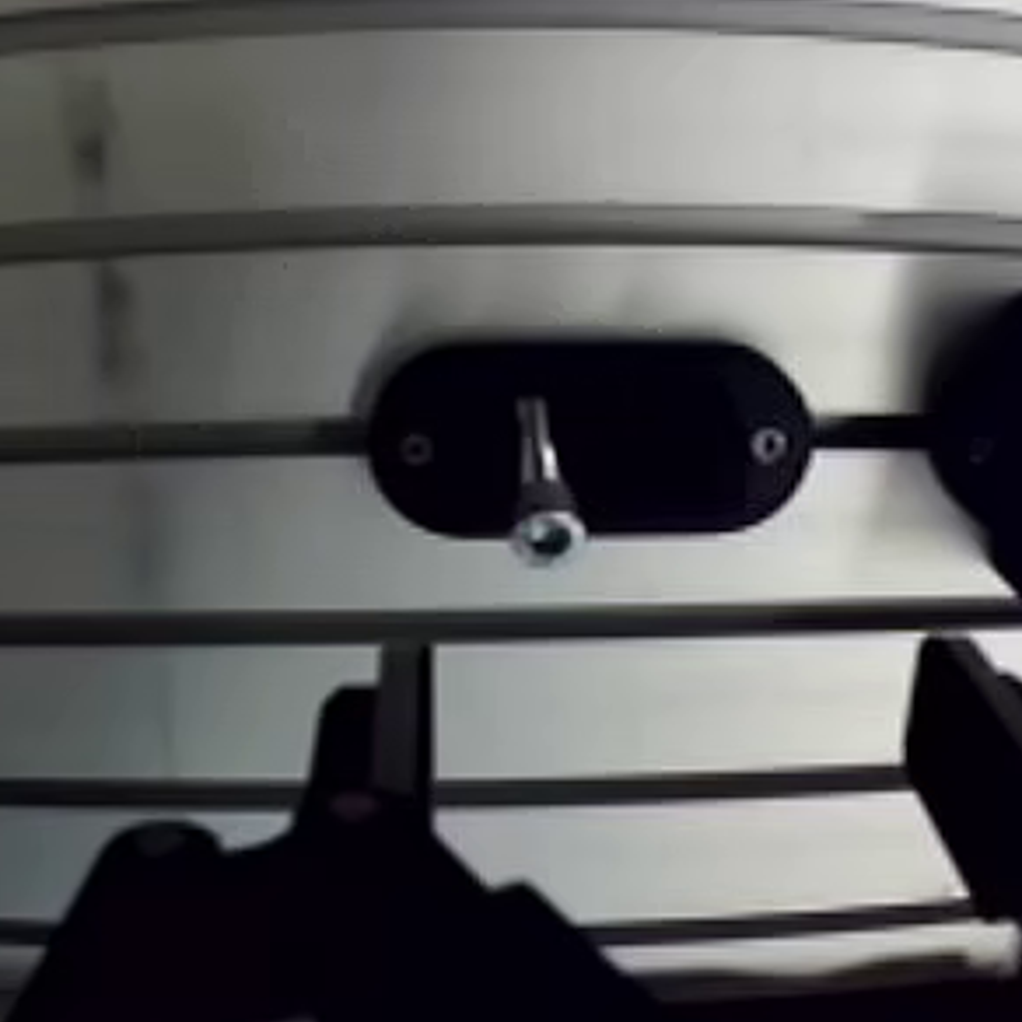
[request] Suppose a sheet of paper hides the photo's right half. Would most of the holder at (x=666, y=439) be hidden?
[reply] yes
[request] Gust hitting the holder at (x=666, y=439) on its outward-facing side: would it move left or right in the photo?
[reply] left
